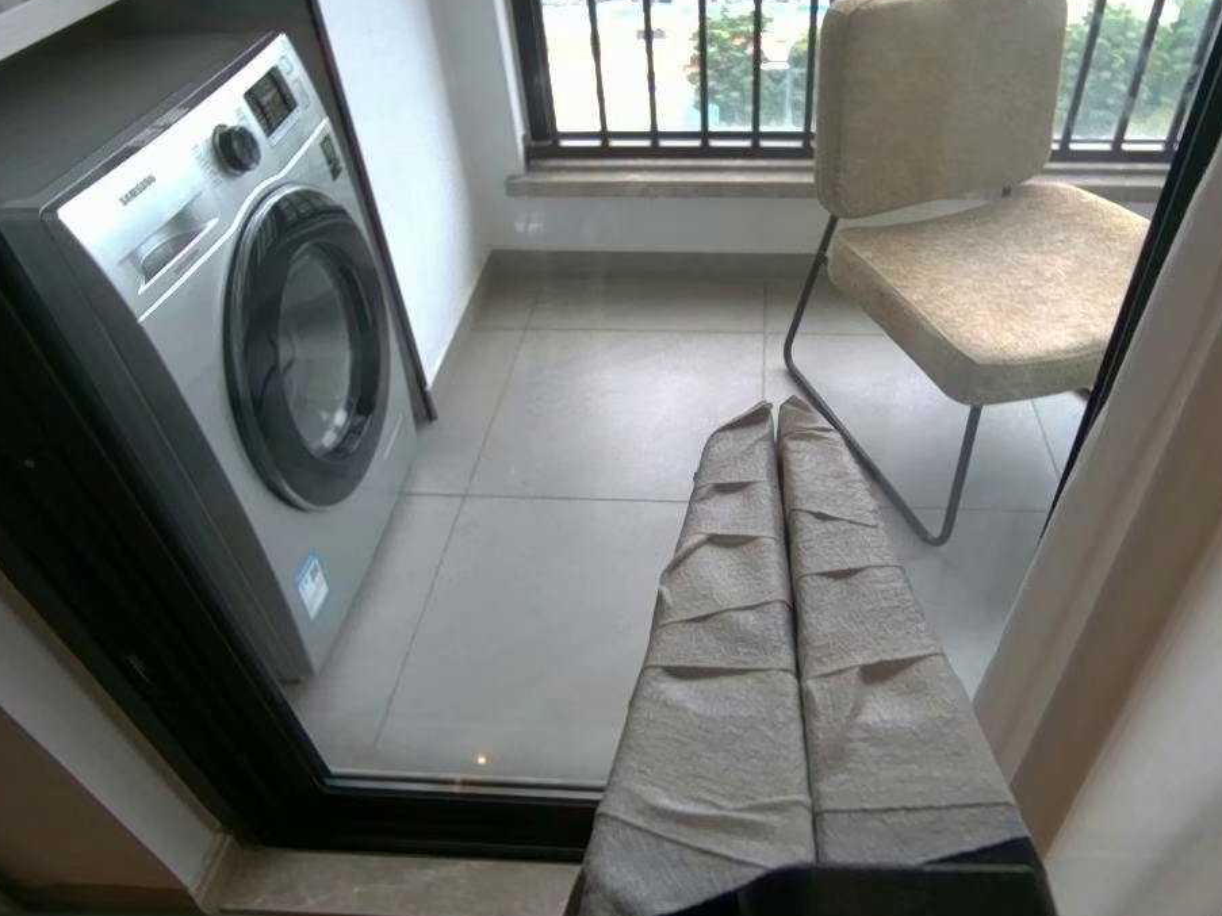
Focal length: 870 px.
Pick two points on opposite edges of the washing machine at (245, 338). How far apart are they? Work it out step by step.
Real size ≈ 85.5 cm
Opposite edges: (93, 42), (366, 574)
Size in pixels = √((366 - 93)² + (574 - 42)²) = 598 px
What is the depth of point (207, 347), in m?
1.043
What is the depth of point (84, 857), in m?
1.017
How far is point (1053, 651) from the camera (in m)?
0.530
